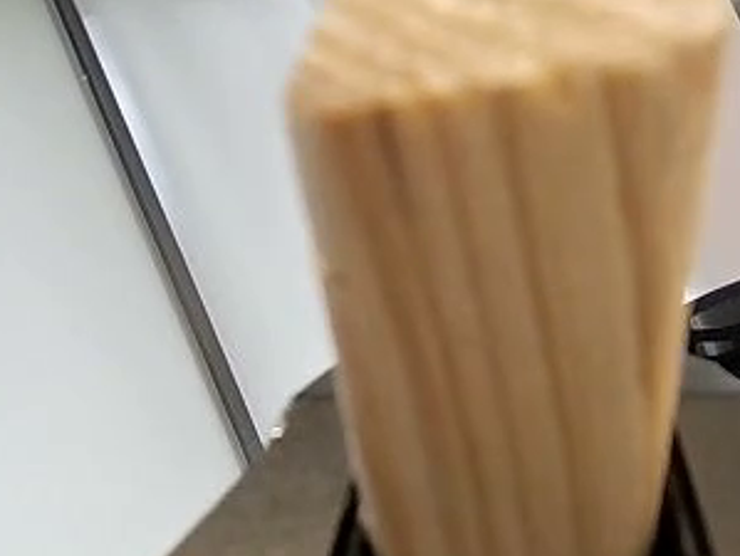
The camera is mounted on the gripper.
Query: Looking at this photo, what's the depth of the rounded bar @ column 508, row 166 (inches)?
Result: 2.0
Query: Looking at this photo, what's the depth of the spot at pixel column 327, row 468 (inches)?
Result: 2.8
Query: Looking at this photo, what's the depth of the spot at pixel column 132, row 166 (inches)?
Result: 69.2
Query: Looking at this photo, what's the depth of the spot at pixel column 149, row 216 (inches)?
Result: 68.1
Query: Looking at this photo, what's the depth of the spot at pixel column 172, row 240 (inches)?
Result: 67.9
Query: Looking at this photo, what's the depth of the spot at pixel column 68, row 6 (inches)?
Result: 72.0
